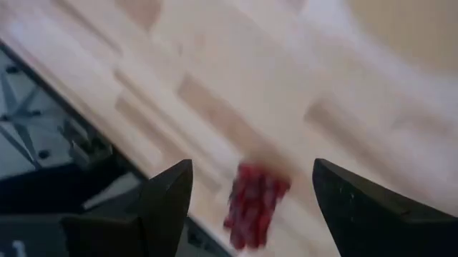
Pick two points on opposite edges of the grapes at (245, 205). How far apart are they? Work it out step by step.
Physical size ≈ 6.0 cm
Edges: (229, 198), (271, 217)
Apparent size = sqrt((271 - 229)^2 + (217 - 198)^2) = 46 px
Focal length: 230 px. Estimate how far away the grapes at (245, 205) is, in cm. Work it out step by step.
Distance from the camera = focal length * physical size / apparent size = 230 * 6.0 / 46 = 30.0 cm
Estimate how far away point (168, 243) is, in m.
0.078
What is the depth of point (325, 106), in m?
0.270
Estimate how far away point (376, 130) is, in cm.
25.8
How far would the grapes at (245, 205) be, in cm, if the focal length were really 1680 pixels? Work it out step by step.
Distance from the camera = focal length * physical size / apparent size = 1680 * 6.0 / 46 = 219.1 cm
